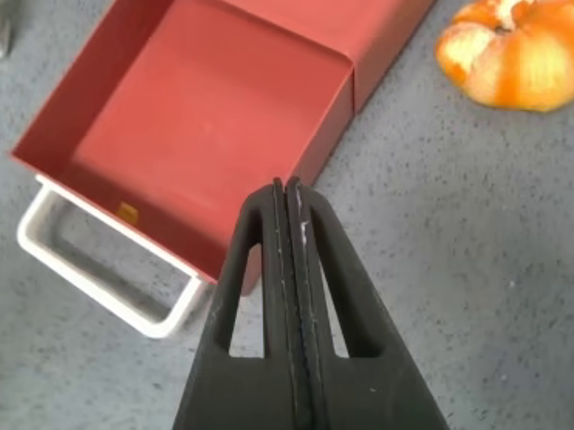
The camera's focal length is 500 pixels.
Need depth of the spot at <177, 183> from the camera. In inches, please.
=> Depth: 15.3 in.
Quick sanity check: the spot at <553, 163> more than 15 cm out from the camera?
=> yes
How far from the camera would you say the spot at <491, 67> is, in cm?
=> Estimated at 35.1 cm.
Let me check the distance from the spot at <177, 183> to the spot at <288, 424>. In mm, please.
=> 340 mm or so.
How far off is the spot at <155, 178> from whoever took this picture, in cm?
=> Around 39.4 cm.
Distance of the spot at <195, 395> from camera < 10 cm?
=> yes
